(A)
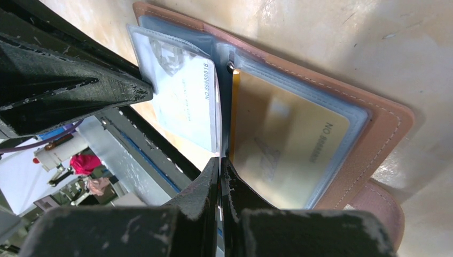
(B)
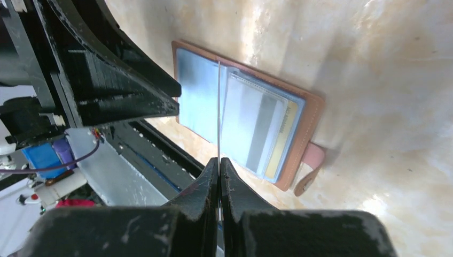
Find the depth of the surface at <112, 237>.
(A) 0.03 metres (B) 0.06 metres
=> A
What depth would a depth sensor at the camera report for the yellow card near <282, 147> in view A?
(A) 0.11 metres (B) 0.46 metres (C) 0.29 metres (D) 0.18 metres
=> A
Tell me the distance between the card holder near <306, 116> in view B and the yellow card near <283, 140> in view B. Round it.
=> 0.03 metres
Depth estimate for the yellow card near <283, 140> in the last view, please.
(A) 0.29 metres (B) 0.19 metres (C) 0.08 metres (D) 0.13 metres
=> B
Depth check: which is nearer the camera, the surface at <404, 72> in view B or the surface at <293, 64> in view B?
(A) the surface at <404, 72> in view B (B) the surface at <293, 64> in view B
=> A
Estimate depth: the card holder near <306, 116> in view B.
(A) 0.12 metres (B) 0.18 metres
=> B
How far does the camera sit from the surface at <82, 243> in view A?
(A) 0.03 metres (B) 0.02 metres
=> A
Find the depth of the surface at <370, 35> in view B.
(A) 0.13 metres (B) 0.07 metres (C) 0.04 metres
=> A
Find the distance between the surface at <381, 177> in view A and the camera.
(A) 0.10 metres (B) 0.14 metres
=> A
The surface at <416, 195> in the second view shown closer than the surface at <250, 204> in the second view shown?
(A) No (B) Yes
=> A
